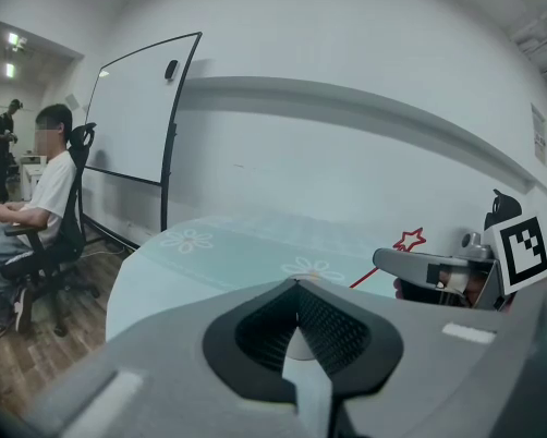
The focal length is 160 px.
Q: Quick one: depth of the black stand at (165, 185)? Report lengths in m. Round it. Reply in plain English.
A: The z-distance from the camera to the black stand at (165, 185) is 0.81 m.
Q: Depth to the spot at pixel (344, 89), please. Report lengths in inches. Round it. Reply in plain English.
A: From where the picture was taken, the spot at pixel (344, 89) is about 26 in away.
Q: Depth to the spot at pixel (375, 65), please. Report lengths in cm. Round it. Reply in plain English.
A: The distance between the lens and the spot at pixel (375, 65) is 56 cm.
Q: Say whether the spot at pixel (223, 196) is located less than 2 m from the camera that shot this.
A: Yes.
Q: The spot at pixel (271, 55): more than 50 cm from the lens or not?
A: Yes.
